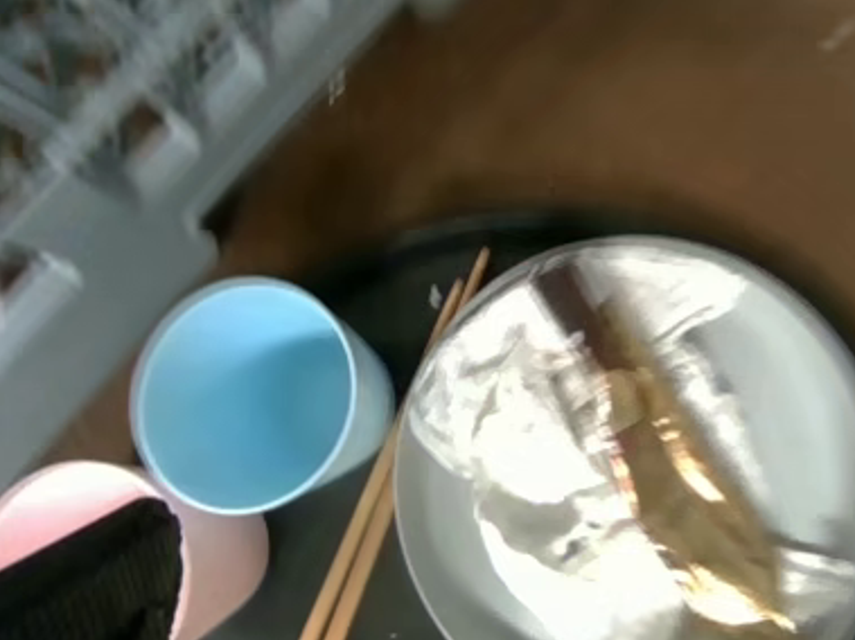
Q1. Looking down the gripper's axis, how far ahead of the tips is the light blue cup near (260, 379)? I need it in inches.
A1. 6.6 inches.

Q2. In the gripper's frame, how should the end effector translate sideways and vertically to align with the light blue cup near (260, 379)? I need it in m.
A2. Left: 0.102 meters; down: 0.085 meters.

